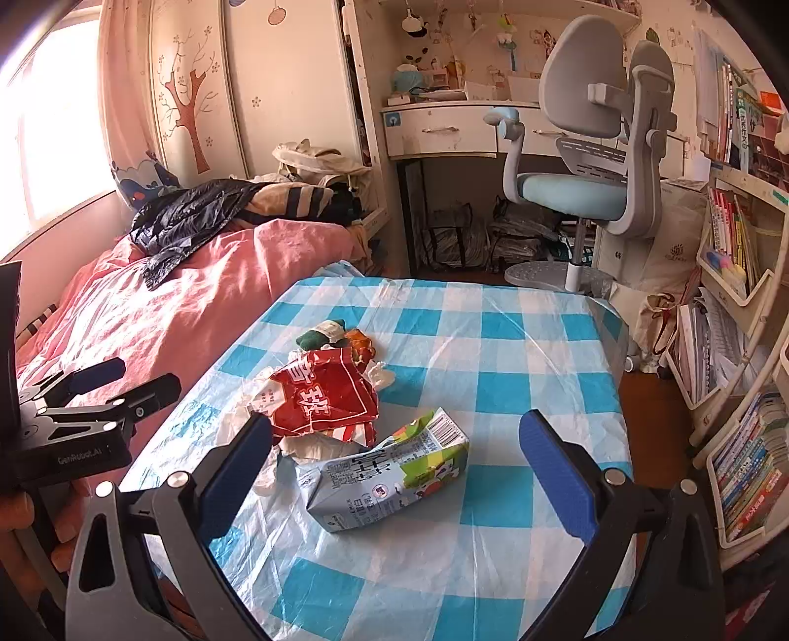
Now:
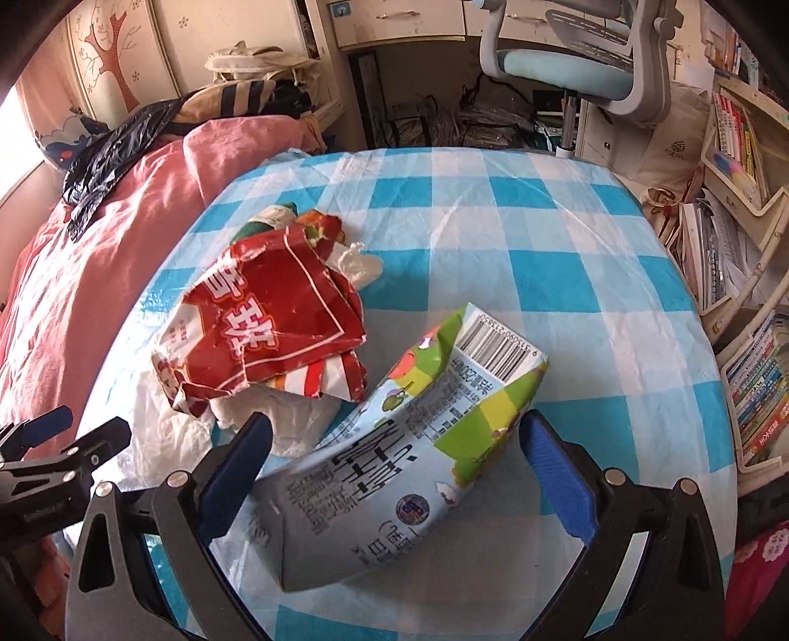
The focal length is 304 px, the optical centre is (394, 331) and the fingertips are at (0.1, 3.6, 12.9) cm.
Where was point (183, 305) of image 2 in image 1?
[271, 380]
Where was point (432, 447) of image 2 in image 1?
[398, 467]
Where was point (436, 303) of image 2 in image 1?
[423, 403]
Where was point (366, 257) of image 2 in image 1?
[385, 371]
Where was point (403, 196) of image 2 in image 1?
[418, 326]
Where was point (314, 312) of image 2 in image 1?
[352, 399]
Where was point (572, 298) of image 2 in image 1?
[513, 406]
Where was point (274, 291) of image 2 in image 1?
[331, 385]
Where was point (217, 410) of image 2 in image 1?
[283, 444]
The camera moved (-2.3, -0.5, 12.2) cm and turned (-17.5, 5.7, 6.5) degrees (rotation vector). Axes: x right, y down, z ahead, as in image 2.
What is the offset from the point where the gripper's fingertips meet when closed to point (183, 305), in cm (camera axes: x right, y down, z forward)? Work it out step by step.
Same point in image 1: (271, 380)
Lens distortion: too large to triangulate
Estimated depth: about 14.2 cm
Right of the camera: about -12.0 cm
Down from the camera: about -1.5 cm
From the fingertips = (right, down, depth) - fingertips = (-12.0, -1.5, 14.2) - (0.1, 3.6, 12.9) = (-12.1, -5.1, 1.3) cm
Is that point where the fingertips would close? no
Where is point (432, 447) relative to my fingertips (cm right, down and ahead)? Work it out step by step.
Same point in image 1: (398, 467)
Lens distortion: too large to triangulate
Estimated depth: about 9.5 cm
Right of the camera: about 1.3 cm
Down from the camera: about 3.9 cm
From the fingertips = (right, down, depth) - fingertips = (1.3, 3.9, 9.5) - (0.1, 3.6, 12.9) = (1.2, 0.3, -3.4) cm
Is that point where the fingertips would close? maybe
